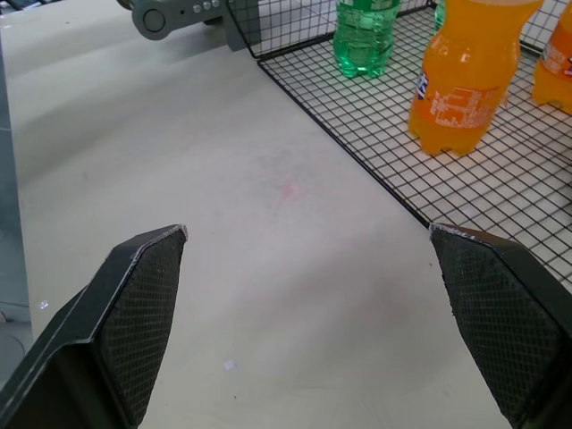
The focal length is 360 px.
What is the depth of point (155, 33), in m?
0.36
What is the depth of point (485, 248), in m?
0.08
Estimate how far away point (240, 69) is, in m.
0.39
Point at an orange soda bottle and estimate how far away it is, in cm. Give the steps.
Pixel: (465, 76)
Endpoints: (425, 54), (507, 85)
Size in pixels = sqrt((507 - 425)**2 + (85 - 54)**2) = 88 px
Physical size ~ 6.0 cm
Distance = focal length * physical size / size in pixels = 360 * 6.0 / 88 = 24.5 cm
